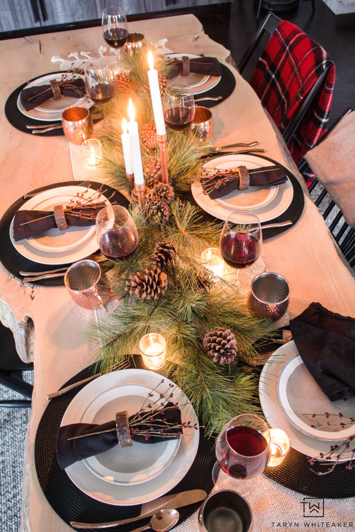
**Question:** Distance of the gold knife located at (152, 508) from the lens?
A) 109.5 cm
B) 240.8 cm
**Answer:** A)

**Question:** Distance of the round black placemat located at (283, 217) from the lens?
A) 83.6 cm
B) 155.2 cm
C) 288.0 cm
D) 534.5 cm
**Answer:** B)

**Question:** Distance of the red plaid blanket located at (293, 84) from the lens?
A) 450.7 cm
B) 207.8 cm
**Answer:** B)

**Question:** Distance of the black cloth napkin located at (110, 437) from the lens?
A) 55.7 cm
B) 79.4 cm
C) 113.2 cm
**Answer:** C)

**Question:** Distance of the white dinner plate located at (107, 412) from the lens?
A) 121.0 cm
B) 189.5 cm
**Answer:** A)

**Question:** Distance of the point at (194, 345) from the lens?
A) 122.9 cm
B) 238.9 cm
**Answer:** A)

